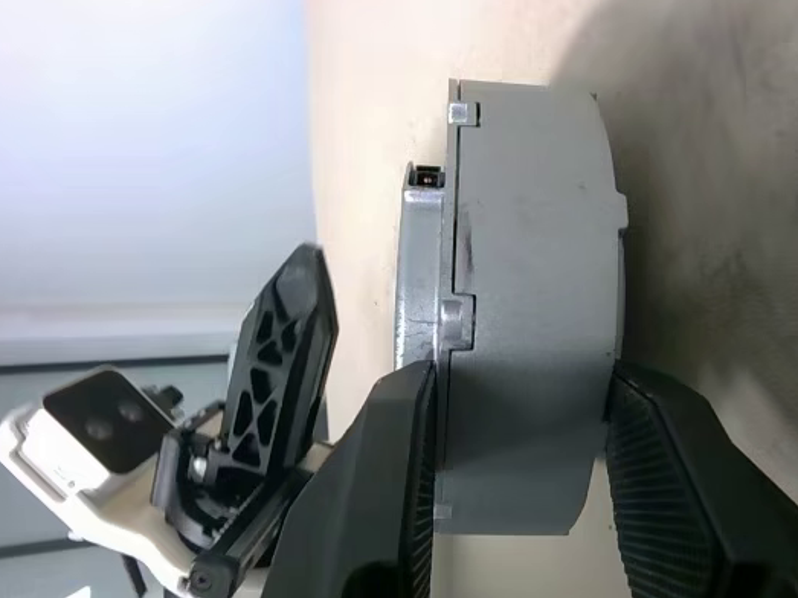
| the motor housing located at (530, 296) observed depth | 0.085 m |
| length of the motor housing located at (530, 296) | 0.075 m |
